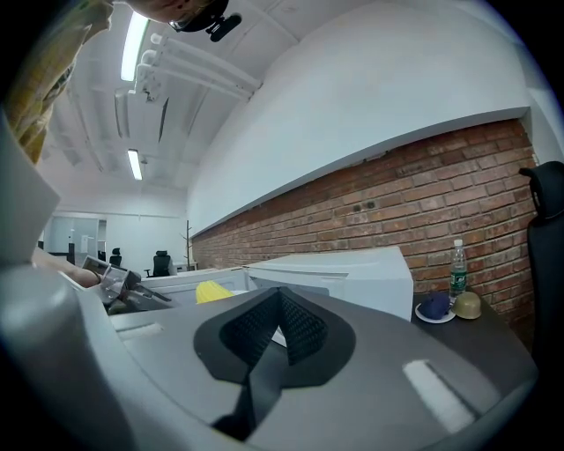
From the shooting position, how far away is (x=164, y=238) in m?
3.025

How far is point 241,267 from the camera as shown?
1.403 feet

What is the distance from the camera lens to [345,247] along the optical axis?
66.9 centimetres

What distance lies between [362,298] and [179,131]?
10.163 ft

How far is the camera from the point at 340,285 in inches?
8.44

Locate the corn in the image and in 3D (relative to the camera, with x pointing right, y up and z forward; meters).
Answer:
(209, 292), at (-0.124, -0.117, 0.194)

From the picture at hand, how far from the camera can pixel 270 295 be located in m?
0.096

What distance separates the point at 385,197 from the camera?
1.772 feet

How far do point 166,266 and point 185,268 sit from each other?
597 millimetres

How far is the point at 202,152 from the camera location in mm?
2393

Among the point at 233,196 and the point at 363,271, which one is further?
the point at 233,196

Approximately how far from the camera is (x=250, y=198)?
3.521ft

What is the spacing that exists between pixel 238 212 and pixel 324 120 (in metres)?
1.093

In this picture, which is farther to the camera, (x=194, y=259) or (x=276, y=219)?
(x=194, y=259)

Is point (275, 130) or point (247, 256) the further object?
point (247, 256)

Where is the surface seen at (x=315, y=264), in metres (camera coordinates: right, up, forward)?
(0.078, -0.101, 0.310)

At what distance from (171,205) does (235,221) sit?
336.4 cm

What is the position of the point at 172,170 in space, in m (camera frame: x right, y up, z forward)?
(-2.844, 1.357, 2.717)
